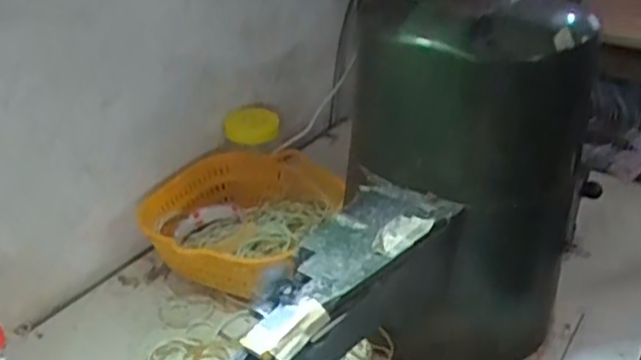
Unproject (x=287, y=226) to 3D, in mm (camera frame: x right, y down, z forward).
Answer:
(-35, 50, 708)

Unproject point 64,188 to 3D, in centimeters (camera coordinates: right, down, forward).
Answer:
(-26.0, 0.8, 67.2)

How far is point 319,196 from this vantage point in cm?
77.4

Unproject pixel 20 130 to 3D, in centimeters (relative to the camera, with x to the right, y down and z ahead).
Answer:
(-27.6, -4.6, 61.0)

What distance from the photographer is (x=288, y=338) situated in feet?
1.357

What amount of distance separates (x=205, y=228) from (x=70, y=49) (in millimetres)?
227

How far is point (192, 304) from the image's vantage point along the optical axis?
701mm

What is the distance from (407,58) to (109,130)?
1.121 ft

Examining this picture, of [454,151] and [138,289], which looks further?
[138,289]

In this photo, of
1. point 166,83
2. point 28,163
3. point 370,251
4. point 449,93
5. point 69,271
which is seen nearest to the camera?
point 370,251

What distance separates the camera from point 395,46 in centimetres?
54.6

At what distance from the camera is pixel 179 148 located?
2.643ft

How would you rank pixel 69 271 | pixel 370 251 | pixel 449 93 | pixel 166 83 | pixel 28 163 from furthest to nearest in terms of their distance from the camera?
pixel 166 83 → pixel 69 271 → pixel 28 163 → pixel 449 93 → pixel 370 251

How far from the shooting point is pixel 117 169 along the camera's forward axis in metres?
0.727

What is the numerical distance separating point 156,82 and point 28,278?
0.819ft

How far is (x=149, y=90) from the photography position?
0.740 meters

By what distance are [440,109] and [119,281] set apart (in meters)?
0.400

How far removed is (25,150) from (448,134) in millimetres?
390

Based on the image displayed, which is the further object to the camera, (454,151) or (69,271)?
(69,271)

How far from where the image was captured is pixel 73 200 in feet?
2.244

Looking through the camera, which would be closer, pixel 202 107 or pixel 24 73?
pixel 24 73

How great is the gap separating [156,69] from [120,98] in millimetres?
58

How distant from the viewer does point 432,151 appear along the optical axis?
2.037 feet
